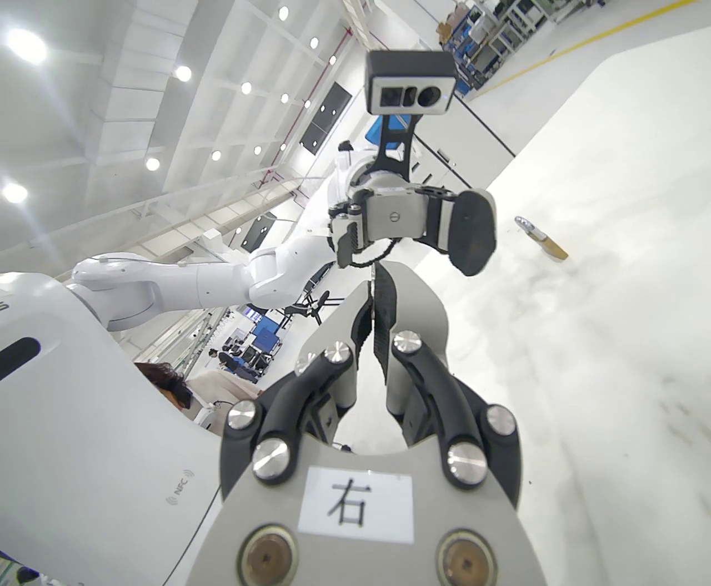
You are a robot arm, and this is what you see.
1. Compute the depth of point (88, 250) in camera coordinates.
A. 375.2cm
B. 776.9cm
A
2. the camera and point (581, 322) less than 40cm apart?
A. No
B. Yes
B
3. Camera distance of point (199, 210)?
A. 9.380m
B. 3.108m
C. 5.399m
C
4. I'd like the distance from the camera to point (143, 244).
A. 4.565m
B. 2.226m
A
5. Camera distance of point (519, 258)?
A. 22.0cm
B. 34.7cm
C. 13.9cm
B
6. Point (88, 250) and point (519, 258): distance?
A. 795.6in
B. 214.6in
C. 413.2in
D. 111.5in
B
